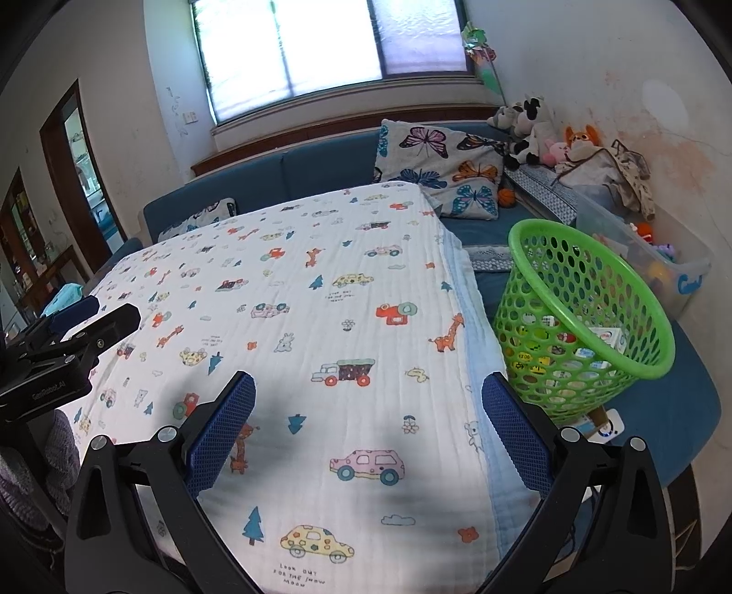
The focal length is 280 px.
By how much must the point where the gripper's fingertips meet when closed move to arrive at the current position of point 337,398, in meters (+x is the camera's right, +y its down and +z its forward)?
(-0.027, 0.050, 0.094)

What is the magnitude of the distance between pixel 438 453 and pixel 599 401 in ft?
0.721

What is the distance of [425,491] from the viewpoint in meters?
0.152

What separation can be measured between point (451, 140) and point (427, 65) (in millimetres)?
1064

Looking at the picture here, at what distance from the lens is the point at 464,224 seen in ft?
3.394

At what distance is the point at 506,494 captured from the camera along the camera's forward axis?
0.441 ft

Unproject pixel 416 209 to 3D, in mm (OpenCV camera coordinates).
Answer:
(84, -151, 479)

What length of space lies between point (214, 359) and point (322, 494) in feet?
0.648

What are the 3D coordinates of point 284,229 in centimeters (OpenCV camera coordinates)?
(-16.2, -12.6, 51.8)

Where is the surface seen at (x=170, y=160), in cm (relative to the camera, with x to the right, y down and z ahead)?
(-123.0, -83.9, 128.5)

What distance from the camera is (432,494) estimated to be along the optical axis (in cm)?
14.9

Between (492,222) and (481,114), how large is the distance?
0.840m

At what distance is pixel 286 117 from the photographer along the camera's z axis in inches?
65.84

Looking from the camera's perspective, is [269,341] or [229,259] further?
[229,259]

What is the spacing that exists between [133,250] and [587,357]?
2.040 m

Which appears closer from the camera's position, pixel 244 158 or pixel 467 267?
pixel 467 267

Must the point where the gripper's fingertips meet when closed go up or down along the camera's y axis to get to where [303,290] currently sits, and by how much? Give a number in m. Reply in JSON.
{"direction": "up", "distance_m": 0.042}

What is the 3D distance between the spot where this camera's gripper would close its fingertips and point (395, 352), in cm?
12.5

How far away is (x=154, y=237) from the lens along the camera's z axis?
4.637ft

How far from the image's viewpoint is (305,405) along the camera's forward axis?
22.2cm

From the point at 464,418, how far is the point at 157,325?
43.8 cm

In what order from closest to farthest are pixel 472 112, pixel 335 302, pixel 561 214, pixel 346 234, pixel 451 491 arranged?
pixel 451 491
pixel 335 302
pixel 346 234
pixel 561 214
pixel 472 112

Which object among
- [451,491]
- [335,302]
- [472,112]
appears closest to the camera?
[451,491]

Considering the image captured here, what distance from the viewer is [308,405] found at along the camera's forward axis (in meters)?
0.222

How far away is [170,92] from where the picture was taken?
110.9 centimetres

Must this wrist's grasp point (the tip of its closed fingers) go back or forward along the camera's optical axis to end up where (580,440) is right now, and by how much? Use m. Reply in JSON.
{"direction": "back", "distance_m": 0.075}

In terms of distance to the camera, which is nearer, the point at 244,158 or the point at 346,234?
the point at 346,234
